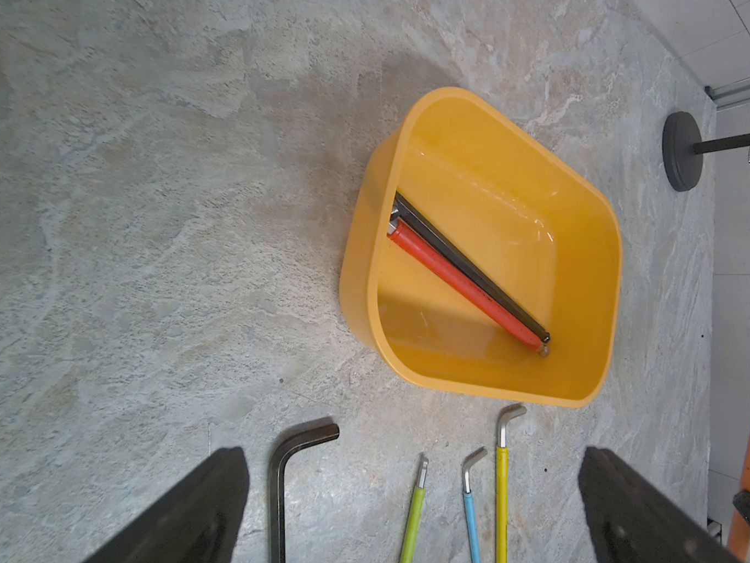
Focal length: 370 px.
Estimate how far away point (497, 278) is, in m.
0.315
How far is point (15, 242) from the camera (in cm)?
15.1
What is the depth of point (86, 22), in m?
0.165
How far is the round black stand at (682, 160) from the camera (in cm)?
51.7
